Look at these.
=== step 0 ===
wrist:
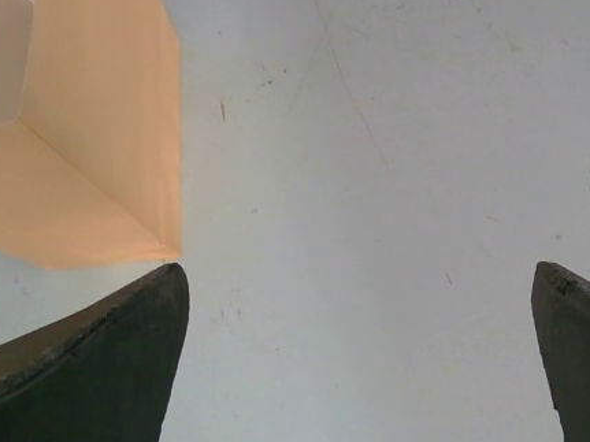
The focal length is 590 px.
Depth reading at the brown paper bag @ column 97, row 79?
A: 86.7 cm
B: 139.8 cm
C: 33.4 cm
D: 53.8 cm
C: 33.4 cm
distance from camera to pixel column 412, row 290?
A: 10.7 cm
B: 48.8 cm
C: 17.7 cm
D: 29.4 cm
B: 48.8 cm
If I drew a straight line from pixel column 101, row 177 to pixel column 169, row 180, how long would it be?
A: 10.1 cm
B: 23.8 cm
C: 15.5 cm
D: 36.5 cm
C: 15.5 cm
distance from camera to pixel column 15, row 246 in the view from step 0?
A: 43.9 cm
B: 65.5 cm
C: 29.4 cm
A: 43.9 cm
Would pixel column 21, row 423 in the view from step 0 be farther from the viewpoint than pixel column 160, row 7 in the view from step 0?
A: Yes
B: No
B: No
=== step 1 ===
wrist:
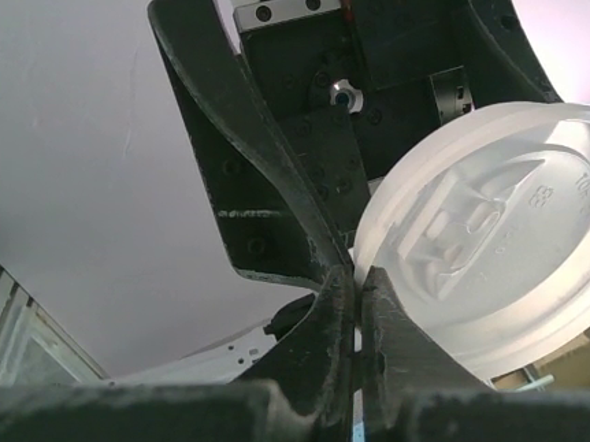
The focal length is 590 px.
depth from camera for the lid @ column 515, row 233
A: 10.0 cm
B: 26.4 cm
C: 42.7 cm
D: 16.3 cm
D: 16.3 cm
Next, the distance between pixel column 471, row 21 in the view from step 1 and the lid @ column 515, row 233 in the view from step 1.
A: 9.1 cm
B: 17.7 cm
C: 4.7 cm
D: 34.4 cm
A: 9.1 cm
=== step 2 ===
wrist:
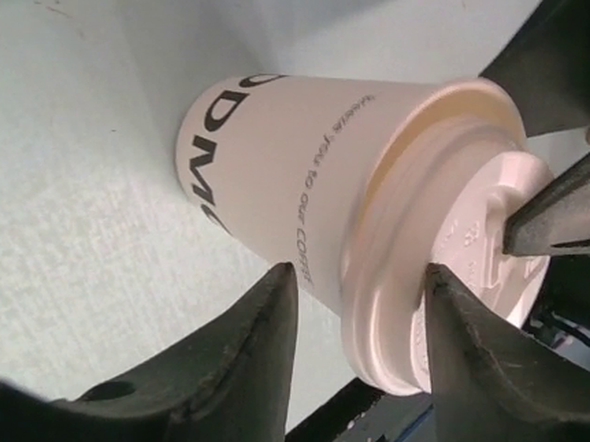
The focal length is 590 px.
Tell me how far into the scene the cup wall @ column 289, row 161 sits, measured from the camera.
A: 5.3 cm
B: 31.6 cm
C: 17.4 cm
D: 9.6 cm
C: 17.4 cm
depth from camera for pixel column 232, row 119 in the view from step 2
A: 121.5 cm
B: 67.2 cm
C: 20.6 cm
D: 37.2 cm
C: 20.6 cm
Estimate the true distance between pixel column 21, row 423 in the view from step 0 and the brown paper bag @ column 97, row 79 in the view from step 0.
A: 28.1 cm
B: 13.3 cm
A: 28.1 cm
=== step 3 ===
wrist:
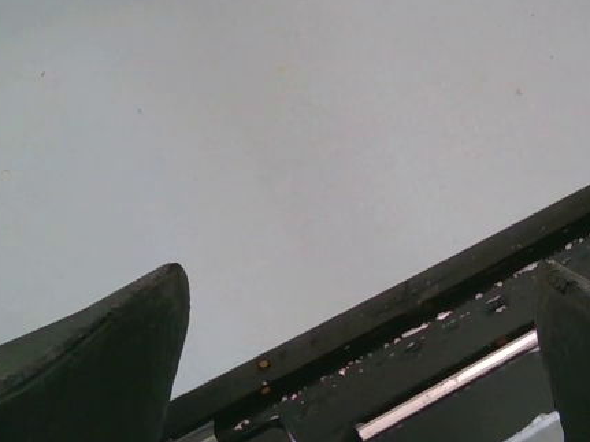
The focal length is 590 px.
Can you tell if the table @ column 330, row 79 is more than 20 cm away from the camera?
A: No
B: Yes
B: Yes
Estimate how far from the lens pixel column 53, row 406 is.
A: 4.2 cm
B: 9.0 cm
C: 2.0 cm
B: 9.0 cm
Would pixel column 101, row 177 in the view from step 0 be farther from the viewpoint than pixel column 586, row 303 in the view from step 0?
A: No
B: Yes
B: Yes
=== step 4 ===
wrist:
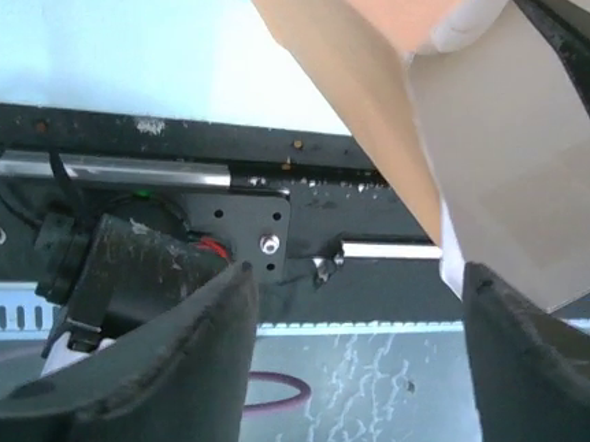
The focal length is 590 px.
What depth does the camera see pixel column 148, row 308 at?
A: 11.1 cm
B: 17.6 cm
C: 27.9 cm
C: 27.9 cm
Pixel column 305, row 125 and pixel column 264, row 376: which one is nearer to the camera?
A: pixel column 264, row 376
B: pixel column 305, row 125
B: pixel column 305, row 125
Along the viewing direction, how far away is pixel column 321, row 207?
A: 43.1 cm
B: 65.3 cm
A: 43.1 cm
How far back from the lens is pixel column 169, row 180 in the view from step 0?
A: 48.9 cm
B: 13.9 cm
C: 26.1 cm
A: 48.9 cm
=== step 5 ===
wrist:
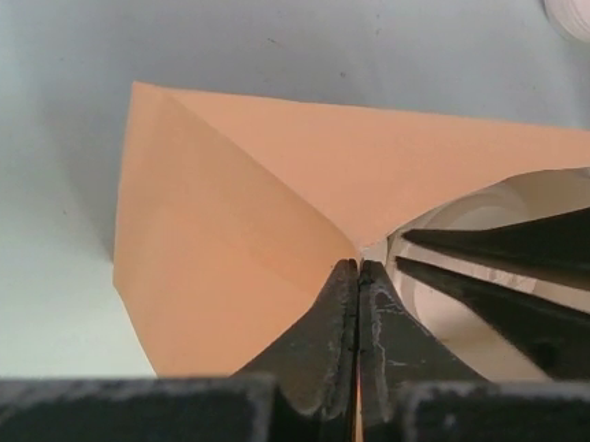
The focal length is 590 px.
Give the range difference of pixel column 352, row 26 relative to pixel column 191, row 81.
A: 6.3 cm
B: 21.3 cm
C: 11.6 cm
A: 6.3 cm
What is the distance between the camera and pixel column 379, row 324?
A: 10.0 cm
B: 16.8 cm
A: 10.0 cm
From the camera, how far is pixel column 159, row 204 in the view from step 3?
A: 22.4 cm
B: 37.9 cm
B: 37.9 cm
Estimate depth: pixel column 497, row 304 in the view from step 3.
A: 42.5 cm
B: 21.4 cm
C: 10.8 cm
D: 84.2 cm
A: 42.5 cm
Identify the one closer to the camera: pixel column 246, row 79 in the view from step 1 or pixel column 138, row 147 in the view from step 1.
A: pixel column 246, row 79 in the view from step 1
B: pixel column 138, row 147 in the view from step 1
A: pixel column 246, row 79 in the view from step 1
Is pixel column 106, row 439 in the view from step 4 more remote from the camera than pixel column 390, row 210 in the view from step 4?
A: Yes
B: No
B: No
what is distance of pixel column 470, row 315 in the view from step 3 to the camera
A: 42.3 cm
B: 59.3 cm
A: 42.3 cm
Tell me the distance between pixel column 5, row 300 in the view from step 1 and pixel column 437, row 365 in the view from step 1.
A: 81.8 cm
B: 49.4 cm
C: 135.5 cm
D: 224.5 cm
A: 81.8 cm
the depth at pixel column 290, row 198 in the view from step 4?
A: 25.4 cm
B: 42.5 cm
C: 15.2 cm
B: 42.5 cm
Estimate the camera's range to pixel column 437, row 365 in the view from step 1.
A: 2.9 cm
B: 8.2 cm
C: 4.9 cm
B: 8.2 cm
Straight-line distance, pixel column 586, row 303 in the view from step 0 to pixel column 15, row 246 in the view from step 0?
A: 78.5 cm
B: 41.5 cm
B: 41.5 cm
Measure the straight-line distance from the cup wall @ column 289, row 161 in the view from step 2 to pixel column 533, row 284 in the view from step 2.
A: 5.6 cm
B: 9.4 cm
B: 9.4 cm
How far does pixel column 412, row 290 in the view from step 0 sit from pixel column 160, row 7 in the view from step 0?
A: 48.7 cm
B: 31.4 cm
B: 31.4 cm
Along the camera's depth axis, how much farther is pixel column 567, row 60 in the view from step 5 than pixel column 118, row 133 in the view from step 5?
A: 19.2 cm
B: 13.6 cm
A: 19.2 cm
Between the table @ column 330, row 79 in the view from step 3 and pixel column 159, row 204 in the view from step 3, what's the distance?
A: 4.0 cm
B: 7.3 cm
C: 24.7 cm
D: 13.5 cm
D: 13.5 cm
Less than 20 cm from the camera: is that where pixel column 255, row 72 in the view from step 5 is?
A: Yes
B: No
B: No
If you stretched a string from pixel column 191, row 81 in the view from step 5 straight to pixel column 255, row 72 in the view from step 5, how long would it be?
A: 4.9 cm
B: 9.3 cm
A: 4.9 cm
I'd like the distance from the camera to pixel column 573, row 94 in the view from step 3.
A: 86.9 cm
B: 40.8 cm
B: 40.8 cm
